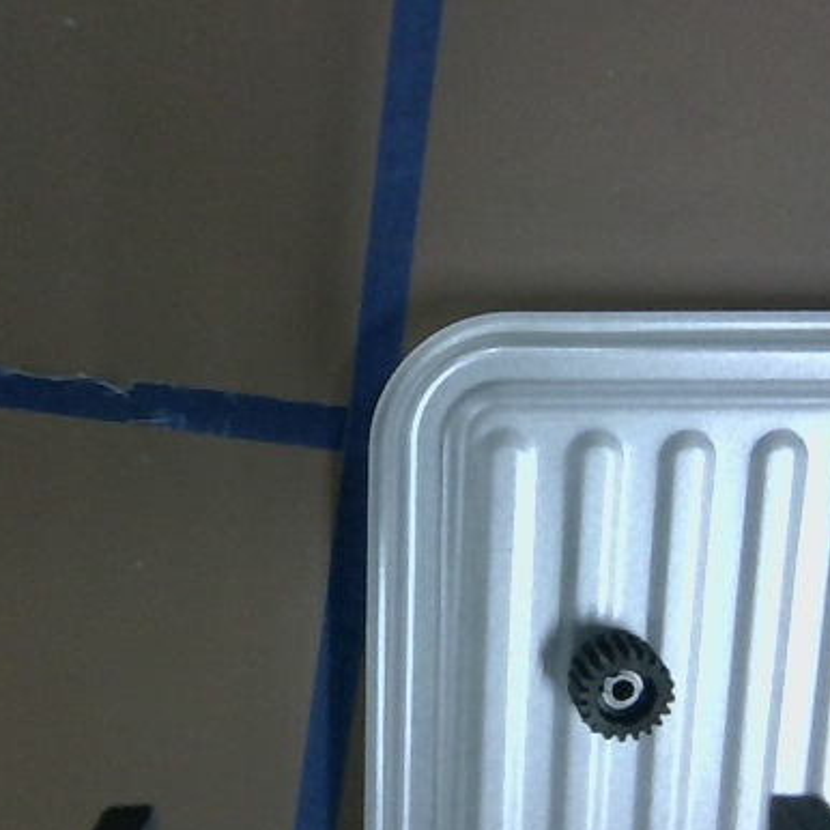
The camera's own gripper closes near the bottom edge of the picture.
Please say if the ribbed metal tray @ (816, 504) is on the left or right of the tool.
right
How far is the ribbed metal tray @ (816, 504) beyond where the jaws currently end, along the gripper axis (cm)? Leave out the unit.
6.7
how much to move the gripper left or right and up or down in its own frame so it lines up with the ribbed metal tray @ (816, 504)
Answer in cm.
8.4 right and 4.1 up
